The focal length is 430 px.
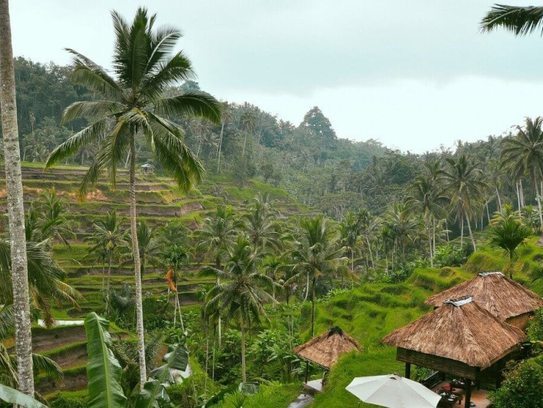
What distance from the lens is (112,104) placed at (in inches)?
510

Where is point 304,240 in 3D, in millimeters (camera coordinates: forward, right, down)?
(30125, 2281, 2582)

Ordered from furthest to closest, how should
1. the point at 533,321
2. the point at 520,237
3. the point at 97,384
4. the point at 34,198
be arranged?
1. the point at 34,198
2. the point at 520,237
3. the point at 533,321
4. the point at 97,384

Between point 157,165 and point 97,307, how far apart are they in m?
43.6

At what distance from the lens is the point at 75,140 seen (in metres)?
12.3

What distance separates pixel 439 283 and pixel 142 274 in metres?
26.4

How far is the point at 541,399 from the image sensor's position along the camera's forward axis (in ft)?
36.7

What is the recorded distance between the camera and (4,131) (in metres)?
7.84

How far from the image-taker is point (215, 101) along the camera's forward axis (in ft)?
44.2

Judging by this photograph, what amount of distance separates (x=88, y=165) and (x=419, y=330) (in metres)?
64.2

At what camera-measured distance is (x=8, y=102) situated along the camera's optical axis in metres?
7.87

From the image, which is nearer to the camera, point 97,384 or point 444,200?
point 97,384

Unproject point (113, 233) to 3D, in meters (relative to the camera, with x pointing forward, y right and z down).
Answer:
(36.36, -13.42, 2.55)

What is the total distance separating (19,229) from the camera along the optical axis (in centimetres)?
784

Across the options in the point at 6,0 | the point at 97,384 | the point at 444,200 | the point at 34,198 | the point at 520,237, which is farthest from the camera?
the point at 34,198

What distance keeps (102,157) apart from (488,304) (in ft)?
48.4

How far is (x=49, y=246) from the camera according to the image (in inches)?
716

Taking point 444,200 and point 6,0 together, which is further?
point 444,200

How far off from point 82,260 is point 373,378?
3859cm

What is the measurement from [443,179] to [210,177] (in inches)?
1827

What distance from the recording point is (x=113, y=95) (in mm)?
13345

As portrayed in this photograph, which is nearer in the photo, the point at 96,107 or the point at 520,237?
the point at 96,107

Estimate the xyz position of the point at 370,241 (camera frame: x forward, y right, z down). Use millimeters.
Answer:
(61088, 13976, 5335)
